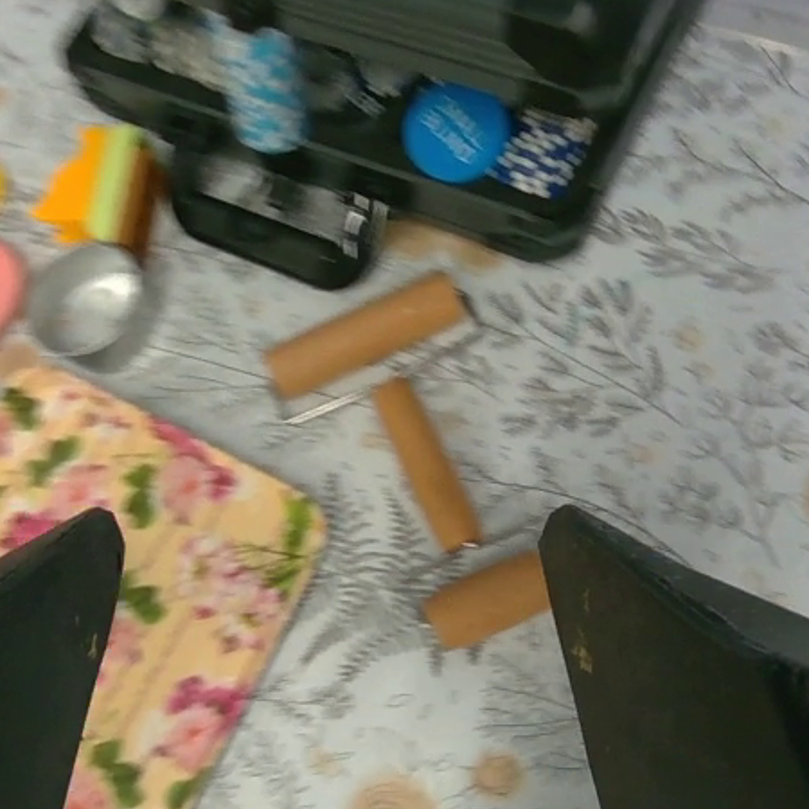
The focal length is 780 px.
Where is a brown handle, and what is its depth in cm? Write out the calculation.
Location: (498, 594)
Opposite edges: (475, 571), (502, 630)
Size in the image = sqrt((502 - 475)^2 + (630 - 571)^2) = 65 px
Real size ≈ 2.9 cm
Depth = focal length * real size / size in the image = 780 * 2.9 / 65 = 34.8 cm
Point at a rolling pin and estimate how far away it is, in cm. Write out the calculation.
Location: (419, 310)
Opposite edges: (271, 379), (459, 293)
Size in the image = sqrt((459 - 271)^2 + (379 - 293)^2) = 207 px
Real size ≈ 10.7 cm
Depth = focal length * real size / size in the image = 780 * 10.7 / 207 = 40.3 cm
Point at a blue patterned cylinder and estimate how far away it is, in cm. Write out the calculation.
Location: (266, 103)
Opposite edges: (225, 88), (298, 71)
Size in the image = sqrt((298 - 225)^2 + (88 - 71)^2) = 75 px
Real size ≈ 3.7 cm
Depth = focal length * real size / size in the image = 780 * 3.7 / 75 = 38.5 cm
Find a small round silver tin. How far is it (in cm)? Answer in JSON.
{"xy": [90, 302], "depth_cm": 47.5}
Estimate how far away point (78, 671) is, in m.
0.125
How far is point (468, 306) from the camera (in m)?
0.426
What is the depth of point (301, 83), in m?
0.387
